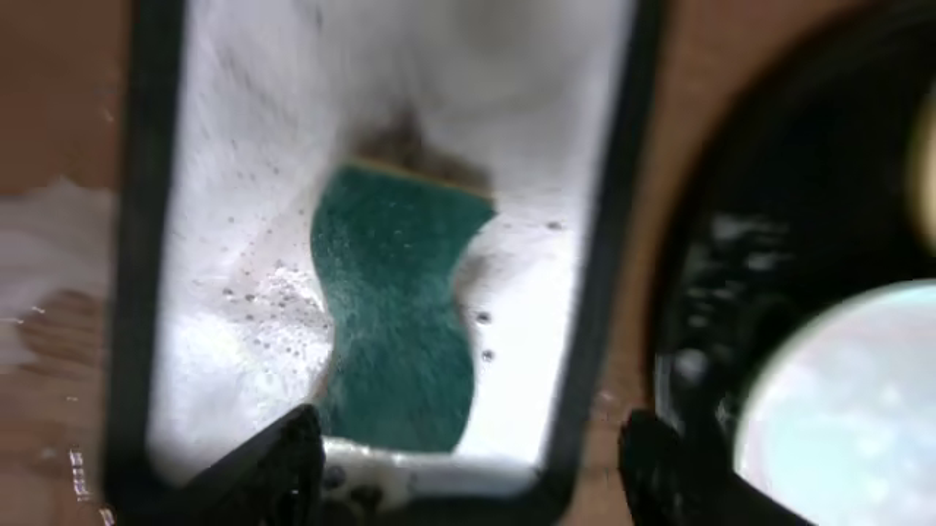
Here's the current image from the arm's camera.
forward gripper travel left to the teal sponge at pixel (402, 298)	4 inches.
the teal sponge at pixel (402, 298) lateral side vs the fingertips	Left.
